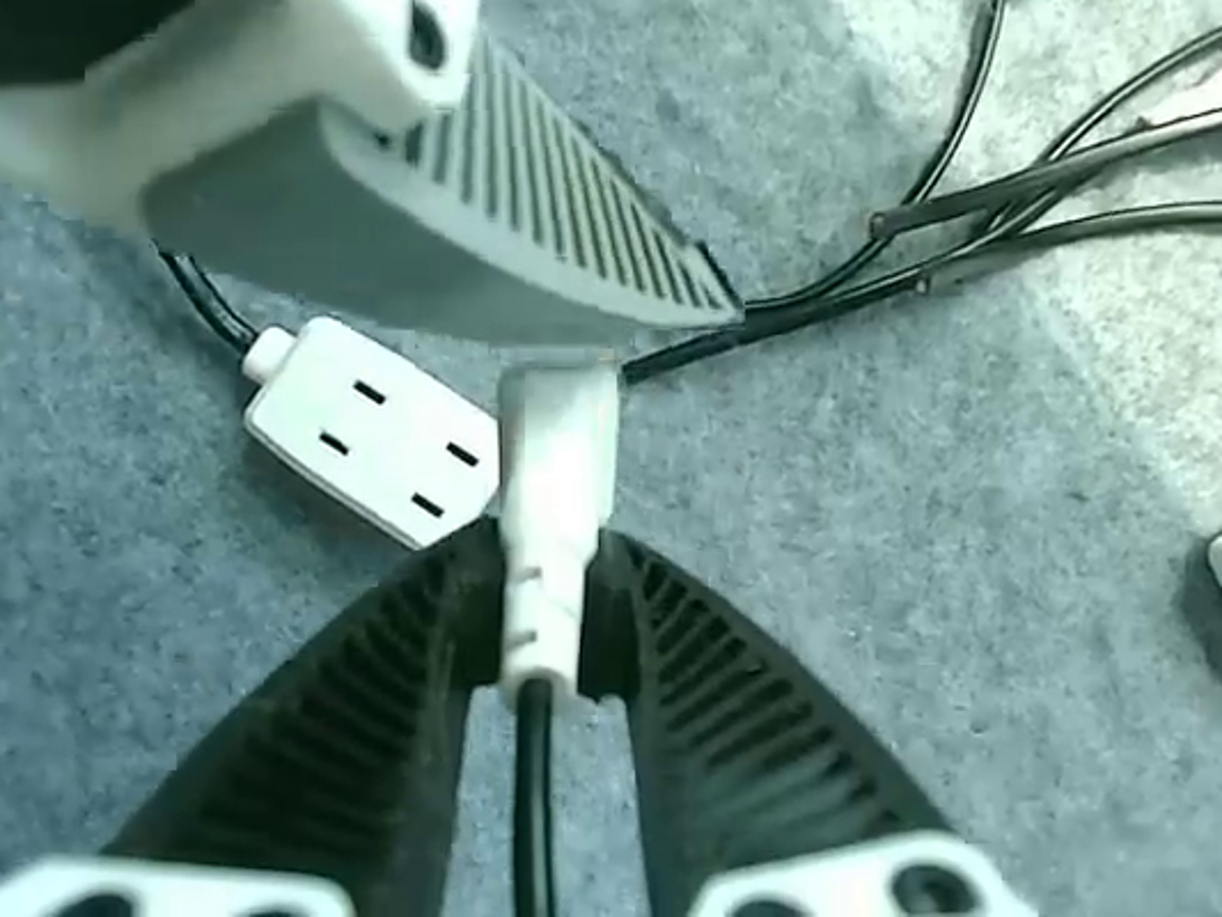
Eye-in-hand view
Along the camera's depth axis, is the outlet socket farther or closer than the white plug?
farther

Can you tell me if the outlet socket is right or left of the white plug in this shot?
left

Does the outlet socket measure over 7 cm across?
No

